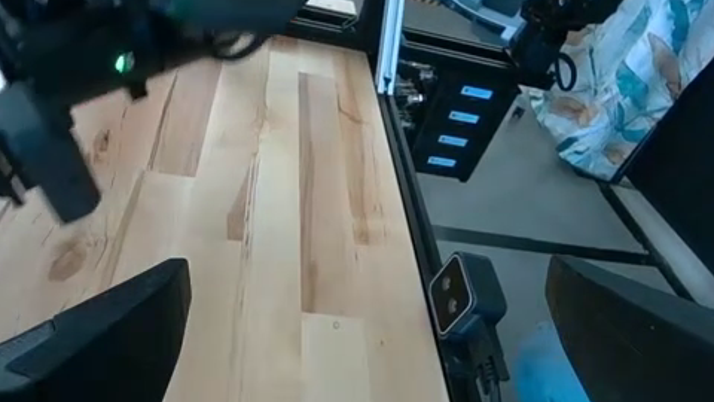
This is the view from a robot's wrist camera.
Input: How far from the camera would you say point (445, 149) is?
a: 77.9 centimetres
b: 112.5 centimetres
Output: a: 77.9 centimetres
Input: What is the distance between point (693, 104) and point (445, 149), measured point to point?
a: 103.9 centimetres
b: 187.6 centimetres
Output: b: 187.6 centimetres
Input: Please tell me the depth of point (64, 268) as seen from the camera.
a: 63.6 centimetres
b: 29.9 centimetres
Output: b: 29.9 centimetres
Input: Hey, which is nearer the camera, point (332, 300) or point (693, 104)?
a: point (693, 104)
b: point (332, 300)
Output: b: point (332, 300)
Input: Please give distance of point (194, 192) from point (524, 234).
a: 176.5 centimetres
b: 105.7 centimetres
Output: a: 176.5 centimetres
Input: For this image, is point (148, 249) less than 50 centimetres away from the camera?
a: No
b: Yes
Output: b: Yes
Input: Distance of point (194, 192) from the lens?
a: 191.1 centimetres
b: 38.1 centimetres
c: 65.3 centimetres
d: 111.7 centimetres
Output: b: 38.1 centimetres
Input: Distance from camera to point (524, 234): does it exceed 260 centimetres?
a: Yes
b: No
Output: b: No
